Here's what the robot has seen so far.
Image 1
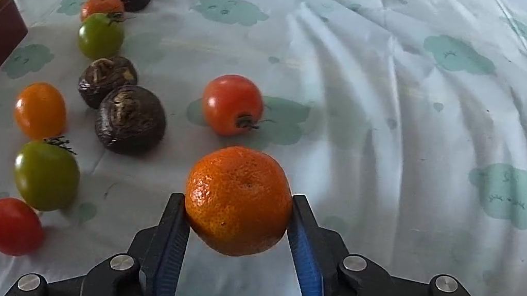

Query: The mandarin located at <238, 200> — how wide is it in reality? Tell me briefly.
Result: 3.7 cm, roughly.
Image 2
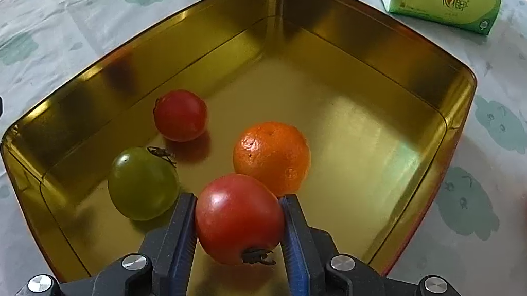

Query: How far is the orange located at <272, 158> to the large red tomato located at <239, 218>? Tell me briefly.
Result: Around 5.3 cm, point to point.
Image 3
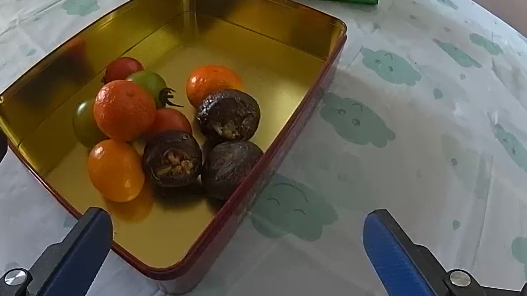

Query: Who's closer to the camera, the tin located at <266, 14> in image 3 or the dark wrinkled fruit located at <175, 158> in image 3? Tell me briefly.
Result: Closer: the dark wrinkled fruit
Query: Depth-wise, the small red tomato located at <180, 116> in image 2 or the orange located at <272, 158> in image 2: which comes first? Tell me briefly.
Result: Should be the orange.
